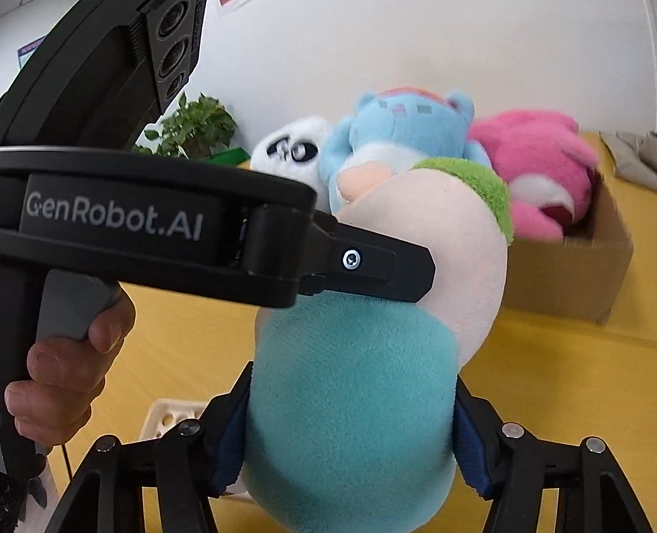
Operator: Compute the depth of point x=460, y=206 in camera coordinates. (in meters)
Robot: 0.096
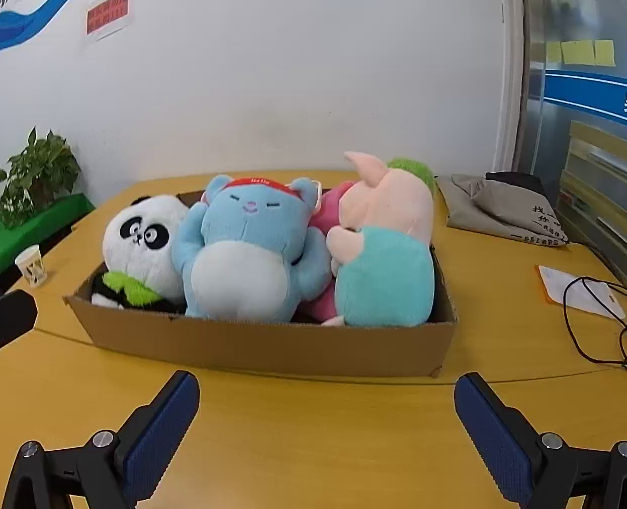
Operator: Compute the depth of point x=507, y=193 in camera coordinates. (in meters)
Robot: 0.632
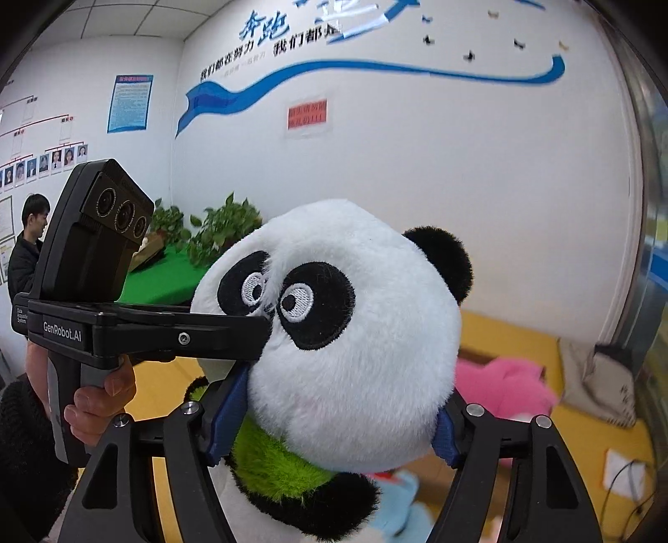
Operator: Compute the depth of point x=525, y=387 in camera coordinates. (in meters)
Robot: 0.304
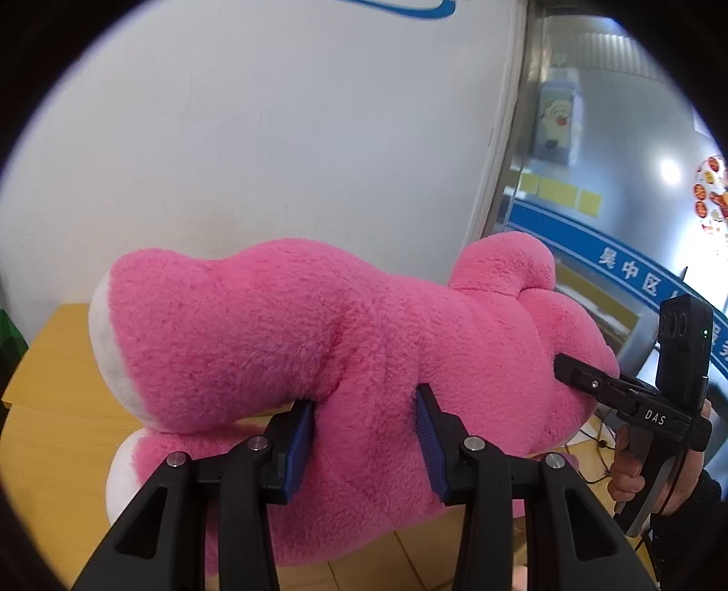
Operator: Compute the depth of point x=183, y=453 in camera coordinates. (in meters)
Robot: 0.064
